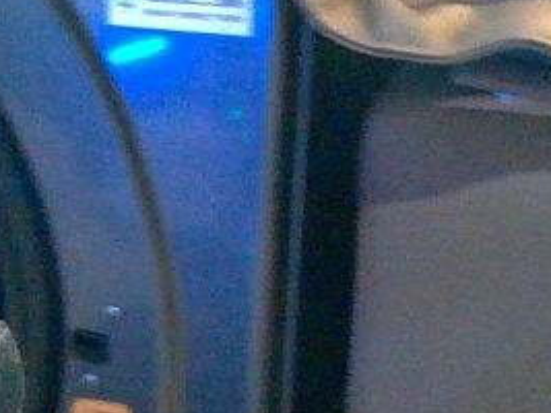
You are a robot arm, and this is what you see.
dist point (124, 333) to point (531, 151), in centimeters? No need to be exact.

20

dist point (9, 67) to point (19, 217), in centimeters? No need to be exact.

7

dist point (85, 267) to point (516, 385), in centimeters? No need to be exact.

19

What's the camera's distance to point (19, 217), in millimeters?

385

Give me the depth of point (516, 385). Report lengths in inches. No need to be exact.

13

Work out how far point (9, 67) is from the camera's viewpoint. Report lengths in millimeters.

356

